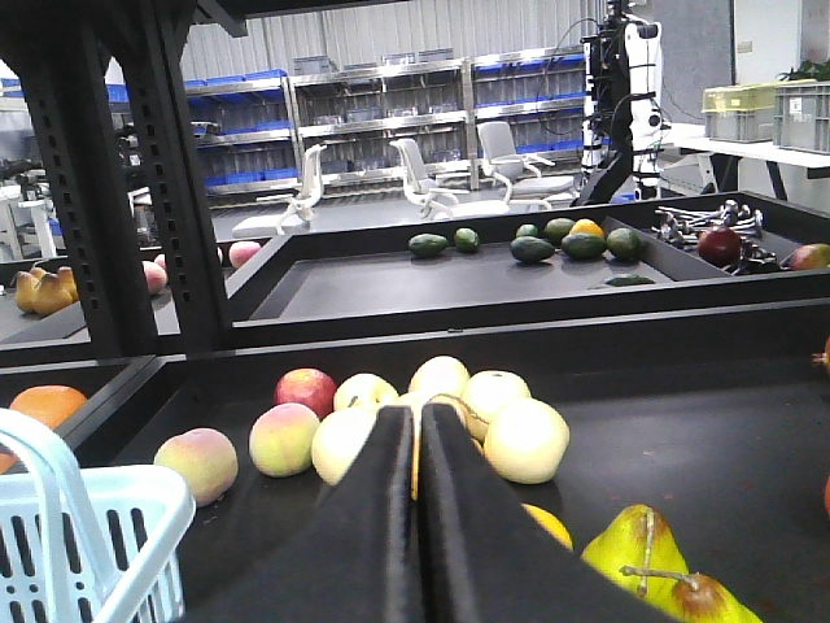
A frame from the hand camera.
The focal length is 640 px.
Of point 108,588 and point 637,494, point 637,494 is lower.
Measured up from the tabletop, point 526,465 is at 36 mm.
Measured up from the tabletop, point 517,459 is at 42 mm.
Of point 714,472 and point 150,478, point 714,472 is lower.
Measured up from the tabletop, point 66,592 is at 186 mm.
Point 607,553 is 71 mm above the tabletop.
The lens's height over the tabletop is 378 mm.
